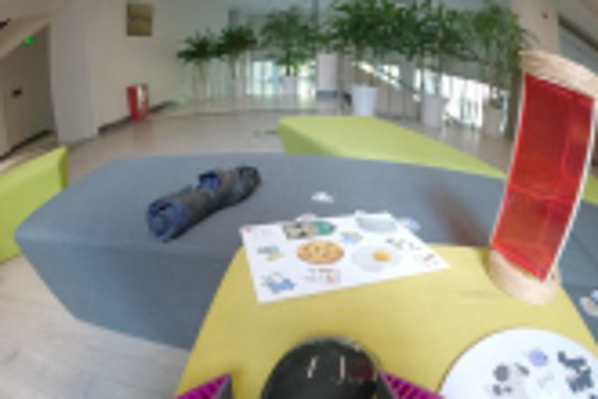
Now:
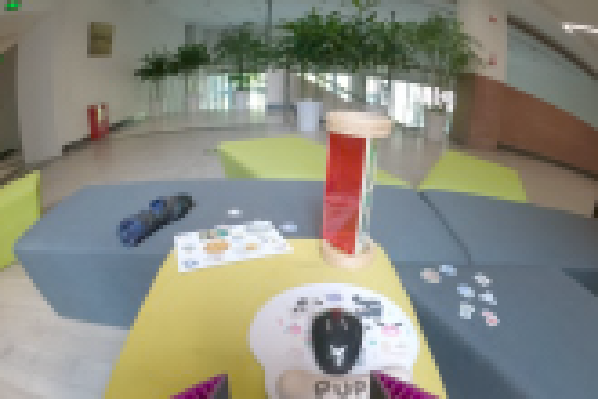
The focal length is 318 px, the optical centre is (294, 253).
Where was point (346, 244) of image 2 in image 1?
[539, 264]
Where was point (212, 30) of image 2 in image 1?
[256, 16]
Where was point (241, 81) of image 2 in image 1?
[288, 67]
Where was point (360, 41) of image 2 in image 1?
[417, 27]
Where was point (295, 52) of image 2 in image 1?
[350, 34]
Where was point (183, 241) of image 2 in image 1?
[257, 238]
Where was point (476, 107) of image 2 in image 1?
hidden
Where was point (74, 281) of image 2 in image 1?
[88, 282]
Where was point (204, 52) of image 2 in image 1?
[251, 35]
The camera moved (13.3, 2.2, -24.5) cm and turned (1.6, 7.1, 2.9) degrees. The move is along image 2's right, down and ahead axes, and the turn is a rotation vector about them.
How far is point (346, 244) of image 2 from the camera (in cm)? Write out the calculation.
Match in image 1: (539, 264)
Lens distortion: too large to triangulate
Depth by eye: about 53.6 cm
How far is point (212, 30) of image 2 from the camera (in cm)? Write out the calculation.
Match in image 1: (256, 16)
Lens distortion: too large to triangulate
Depth by eye: about 538.2 cm
